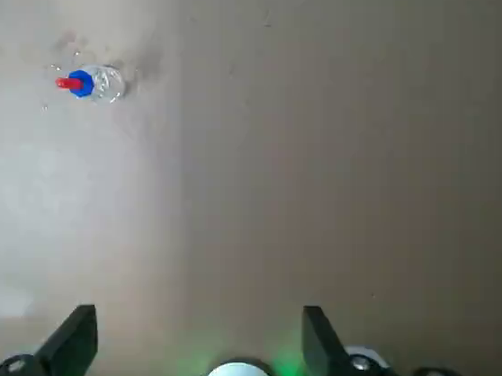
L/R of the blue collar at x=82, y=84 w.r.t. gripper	Left.
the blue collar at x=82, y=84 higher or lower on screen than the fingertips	Higher.
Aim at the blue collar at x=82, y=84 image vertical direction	Up.
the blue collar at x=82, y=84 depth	47.0 cm.
